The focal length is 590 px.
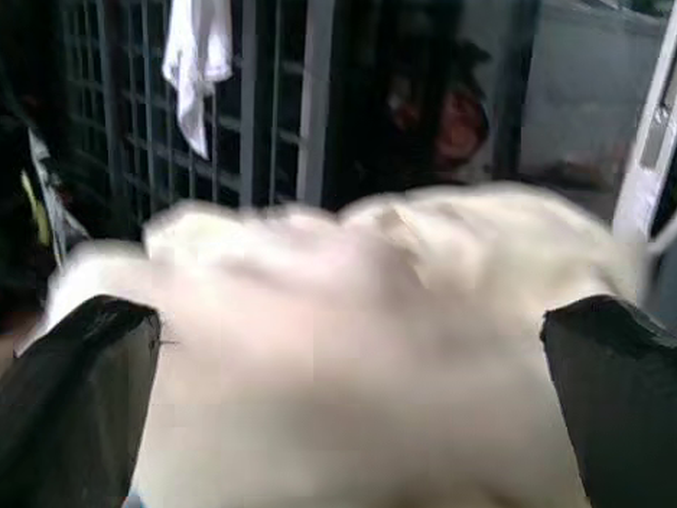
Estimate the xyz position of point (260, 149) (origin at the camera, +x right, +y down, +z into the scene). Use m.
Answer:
(-0.165, -0.219, 1.229)

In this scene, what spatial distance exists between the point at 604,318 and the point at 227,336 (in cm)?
7.4

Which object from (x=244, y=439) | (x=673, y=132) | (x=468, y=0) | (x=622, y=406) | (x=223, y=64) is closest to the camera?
(x=622, y=406)

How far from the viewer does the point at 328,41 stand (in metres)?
1.056

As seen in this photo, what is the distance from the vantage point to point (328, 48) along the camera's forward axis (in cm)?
105.9

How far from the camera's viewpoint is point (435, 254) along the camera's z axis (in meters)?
0.193

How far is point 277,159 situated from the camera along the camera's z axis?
48.46 inches

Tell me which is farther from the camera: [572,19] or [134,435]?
[572,19]

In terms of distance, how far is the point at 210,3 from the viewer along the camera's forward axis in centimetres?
119.2

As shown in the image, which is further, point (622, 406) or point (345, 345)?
point (345, 345)

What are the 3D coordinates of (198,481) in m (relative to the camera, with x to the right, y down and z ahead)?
(-0.027, 0.043, 0.109)

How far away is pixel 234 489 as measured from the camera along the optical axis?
0.109 m

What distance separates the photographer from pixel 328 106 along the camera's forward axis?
108.9 centimetres

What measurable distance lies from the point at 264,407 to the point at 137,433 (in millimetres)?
25

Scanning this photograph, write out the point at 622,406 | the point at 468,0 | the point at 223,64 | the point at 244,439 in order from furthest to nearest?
1. the point at 223,64
2. the point at 468,0
3. the point at 244,439
4. the point at 622,406

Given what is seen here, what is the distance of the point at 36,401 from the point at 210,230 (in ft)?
0.479

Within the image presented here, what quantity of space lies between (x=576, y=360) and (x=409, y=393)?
31 mm

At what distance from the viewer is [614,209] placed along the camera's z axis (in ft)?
2.878

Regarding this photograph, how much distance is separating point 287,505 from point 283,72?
112.6 centimetres

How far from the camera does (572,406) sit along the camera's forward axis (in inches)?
3.73

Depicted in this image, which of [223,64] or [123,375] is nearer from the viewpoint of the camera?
[123,375]

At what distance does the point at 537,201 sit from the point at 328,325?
0.130 m

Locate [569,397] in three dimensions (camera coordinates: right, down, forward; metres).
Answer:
(0.037, 0.023, 0.096)
